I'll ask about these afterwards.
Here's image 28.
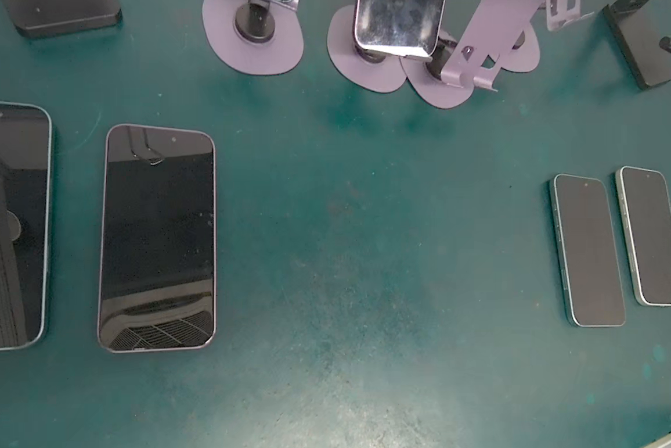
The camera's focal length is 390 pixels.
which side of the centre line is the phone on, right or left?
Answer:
Left.
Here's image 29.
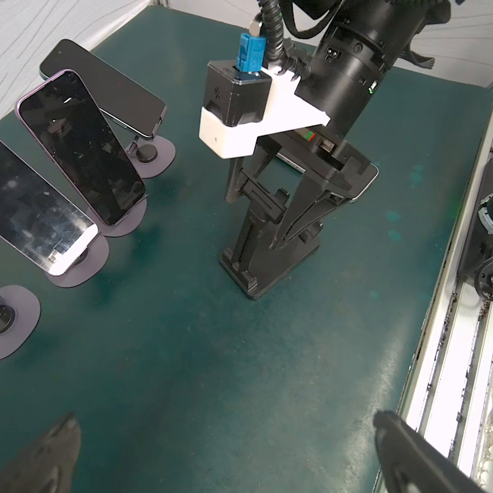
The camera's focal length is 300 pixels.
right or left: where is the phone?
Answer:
Left.
